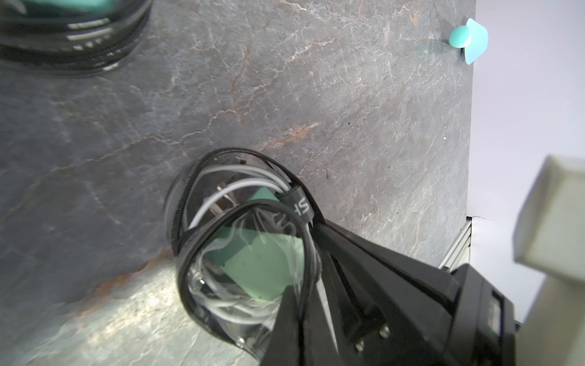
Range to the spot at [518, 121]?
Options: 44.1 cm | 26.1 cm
44.1 cm
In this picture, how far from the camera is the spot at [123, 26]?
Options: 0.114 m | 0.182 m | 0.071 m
0.071 m
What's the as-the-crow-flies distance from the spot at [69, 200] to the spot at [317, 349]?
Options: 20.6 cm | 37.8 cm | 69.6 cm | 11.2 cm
11.2 cm
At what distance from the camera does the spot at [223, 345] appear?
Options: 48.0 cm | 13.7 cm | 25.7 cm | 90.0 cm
13.7 cm
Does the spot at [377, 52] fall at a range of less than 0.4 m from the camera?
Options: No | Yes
Yes
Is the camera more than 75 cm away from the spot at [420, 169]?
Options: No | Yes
No
